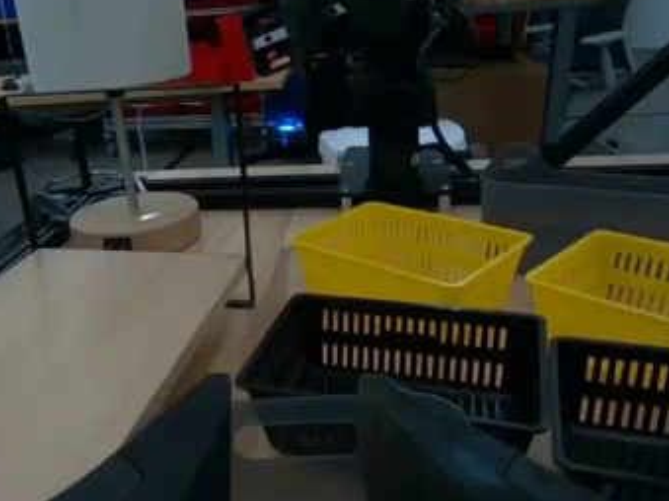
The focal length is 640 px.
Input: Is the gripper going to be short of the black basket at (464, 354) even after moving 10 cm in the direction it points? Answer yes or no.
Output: yes
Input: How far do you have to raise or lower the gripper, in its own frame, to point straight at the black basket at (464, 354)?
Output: 11.6 cm down
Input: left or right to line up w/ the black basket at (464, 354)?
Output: right
